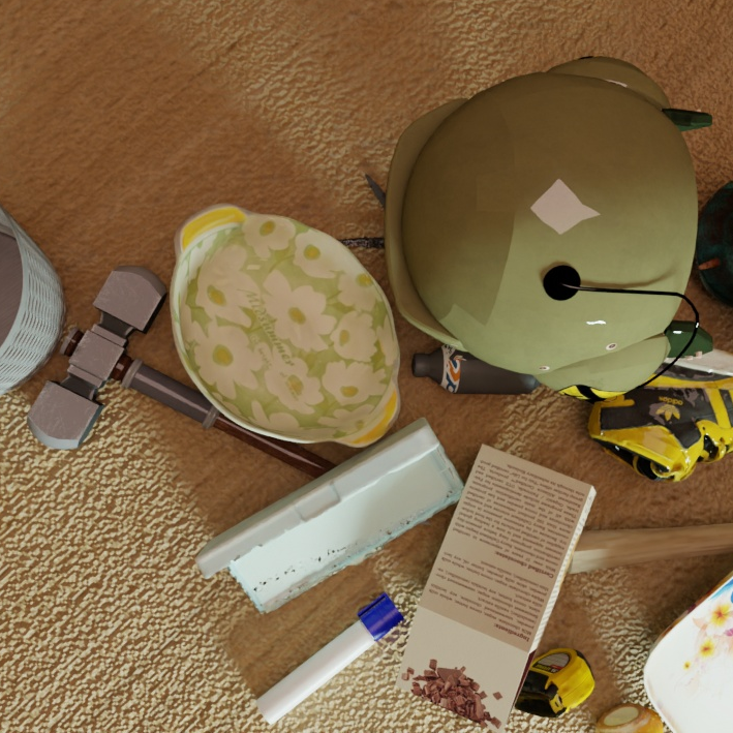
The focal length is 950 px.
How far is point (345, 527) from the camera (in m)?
0.698
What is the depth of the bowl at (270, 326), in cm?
74.1
